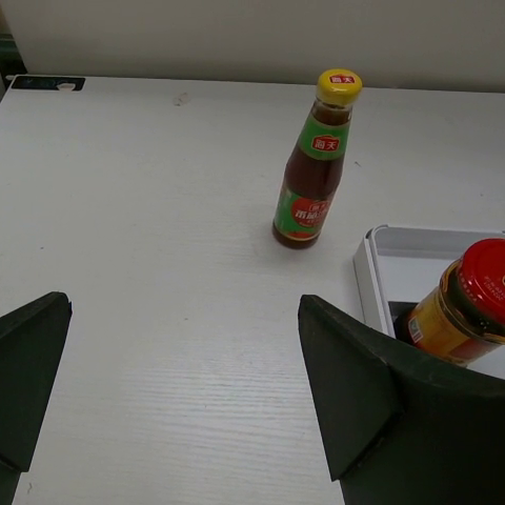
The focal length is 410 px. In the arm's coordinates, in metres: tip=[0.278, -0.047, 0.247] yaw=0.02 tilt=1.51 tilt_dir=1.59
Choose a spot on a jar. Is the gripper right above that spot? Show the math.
Jar: pixel (479, 305)
Spot straight below the gripper: (182, 445)
Gap right in the picture: about 0.188 m
Gap up in the picture: about 0.056 m
Picture right, in the arm's axes = (cos(yaw), sin(yaw)) = (cos(0.02), sin(0.02)) = (1.000, 0.020)
Picture up, in the arm's axes = (-sin(yaw), cos(yaw)) = (-0.020, 1.000)
Move = gap right * picture right + gap up * picture up = 0.188 * (1.000, 0.020) + 0.056 * (-0.020, 1.000) = (0.187, 0.060) m
Goal = tip + move = (0.278, -0.047) + (0.187, 0.060) = (0.465, 0.013) m
Length of the move = sqrt(0.187^2 + 0.060^2) = 0.196 m
Lined up (within 0.02 m)? 0.196 >= 0.02, so no
